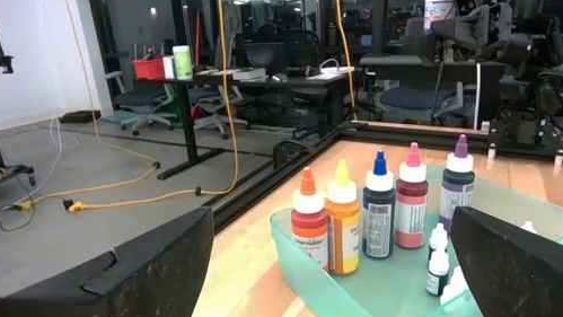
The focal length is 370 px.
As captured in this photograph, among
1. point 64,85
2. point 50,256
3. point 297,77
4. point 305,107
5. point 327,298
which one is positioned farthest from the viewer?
point 64,85

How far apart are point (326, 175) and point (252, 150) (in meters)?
2.652

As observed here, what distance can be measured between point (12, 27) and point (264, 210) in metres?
4.271

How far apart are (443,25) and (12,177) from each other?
3.340 meters

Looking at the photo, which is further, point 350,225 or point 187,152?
point 187,152

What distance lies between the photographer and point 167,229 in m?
0.088

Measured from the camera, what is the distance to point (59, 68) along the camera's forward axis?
3.996m

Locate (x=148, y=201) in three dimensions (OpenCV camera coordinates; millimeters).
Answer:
(-857, 278, 2413)

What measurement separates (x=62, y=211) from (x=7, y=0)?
252.8 cm

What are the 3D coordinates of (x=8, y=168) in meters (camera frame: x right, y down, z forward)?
(-1.987, 0.075, 2.763)

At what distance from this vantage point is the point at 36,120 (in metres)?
3.965

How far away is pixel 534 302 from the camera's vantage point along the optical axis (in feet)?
0.233

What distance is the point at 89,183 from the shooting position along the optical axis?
2.766 m

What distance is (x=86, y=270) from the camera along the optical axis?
0.224 feet

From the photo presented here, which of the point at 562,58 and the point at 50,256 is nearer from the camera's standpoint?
the point at 562,58

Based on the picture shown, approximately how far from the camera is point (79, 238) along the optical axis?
2.038 metres

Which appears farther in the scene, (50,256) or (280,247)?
(50,256)

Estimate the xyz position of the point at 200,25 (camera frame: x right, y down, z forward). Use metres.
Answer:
(-0.762, -1.258, 3.502)

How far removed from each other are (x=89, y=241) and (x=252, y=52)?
149.0cm

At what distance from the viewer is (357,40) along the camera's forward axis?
293.6cm

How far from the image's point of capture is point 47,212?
235.8 cm

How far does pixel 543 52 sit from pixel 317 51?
194.3cm

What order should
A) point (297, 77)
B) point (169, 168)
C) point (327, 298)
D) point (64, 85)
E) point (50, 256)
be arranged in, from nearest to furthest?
point (327, 298) < point (50, 256) < point (297, 77) < point (169, 168) < point (64, 85)
